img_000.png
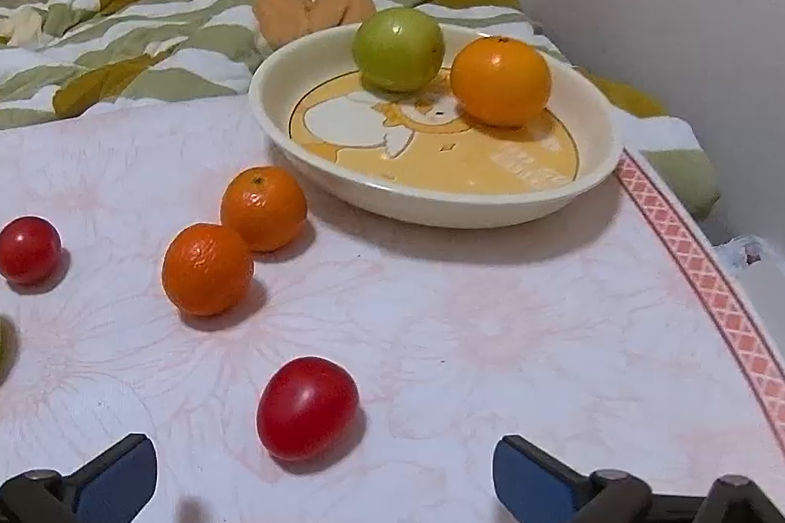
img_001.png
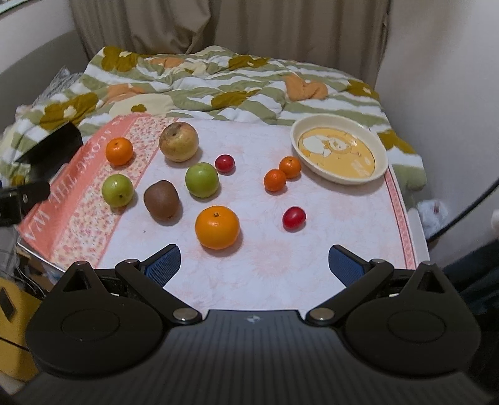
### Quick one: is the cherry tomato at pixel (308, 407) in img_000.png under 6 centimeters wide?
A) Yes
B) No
A)

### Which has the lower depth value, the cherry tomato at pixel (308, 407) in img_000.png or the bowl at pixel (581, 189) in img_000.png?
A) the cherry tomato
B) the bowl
A)

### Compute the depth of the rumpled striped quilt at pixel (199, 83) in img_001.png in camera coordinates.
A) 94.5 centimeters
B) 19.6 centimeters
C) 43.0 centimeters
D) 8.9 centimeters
A)

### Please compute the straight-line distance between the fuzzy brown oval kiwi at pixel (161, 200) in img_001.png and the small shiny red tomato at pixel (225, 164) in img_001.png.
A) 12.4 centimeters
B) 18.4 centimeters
A)

